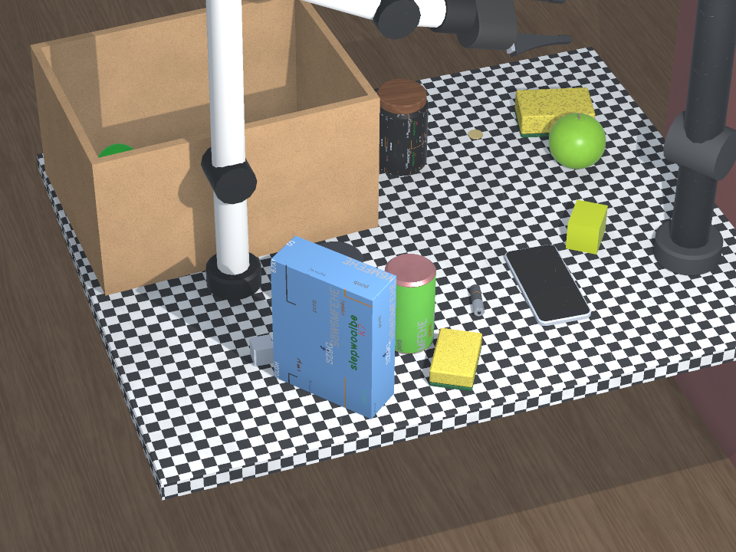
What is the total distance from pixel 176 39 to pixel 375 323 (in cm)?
64.4

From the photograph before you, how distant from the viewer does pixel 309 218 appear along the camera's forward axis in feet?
9.073

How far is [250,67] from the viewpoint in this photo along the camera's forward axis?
2934 mm

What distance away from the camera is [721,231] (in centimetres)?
282.3

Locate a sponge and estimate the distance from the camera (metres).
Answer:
(549, 108), 2.984 metres

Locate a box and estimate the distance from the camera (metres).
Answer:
(333, 326), 2.463 metres

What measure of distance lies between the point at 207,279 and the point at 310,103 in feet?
1.234

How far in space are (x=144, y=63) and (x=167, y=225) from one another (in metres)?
0.302

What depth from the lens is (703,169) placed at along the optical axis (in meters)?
2.634

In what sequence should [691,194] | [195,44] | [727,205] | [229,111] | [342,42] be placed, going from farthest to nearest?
[342,42], [727,205], [195,44], [691,194], [229,111]

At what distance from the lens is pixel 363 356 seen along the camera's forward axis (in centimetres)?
246.6

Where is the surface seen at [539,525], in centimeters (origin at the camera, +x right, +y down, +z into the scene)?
(28.0, 40.8, 327.5)

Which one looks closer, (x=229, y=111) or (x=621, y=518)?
(x=229, y=111)

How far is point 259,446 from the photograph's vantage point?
2.487 m

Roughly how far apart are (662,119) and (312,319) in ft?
6.073

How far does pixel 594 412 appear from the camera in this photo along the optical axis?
11.417 ft

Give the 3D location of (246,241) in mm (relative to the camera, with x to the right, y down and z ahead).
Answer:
(-162, -46, 2667)

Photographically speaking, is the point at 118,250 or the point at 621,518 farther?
the point at 621,518

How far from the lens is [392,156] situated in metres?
2.888
